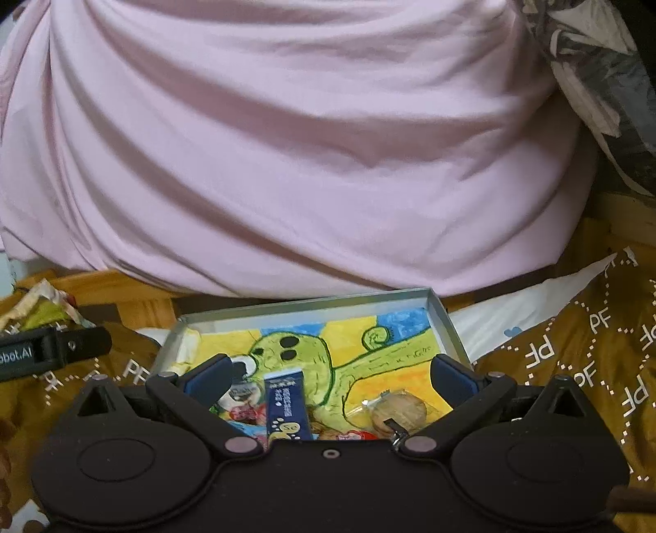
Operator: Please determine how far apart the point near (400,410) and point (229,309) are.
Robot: Roughly 26.8 cm in a straight line.
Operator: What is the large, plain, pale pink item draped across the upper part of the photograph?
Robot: A piece of fabric
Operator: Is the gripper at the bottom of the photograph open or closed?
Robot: Open
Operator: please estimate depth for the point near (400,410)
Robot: Maybe 24.6 cm.
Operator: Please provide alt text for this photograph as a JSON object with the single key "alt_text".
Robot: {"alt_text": "A black gripper in front of a tray with a colourful cartoon picture and several small packaged items, with pale pink fabric behind and brown patterned fabric at the sides."}
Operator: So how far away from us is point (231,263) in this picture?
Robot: That's 37.9 cm.
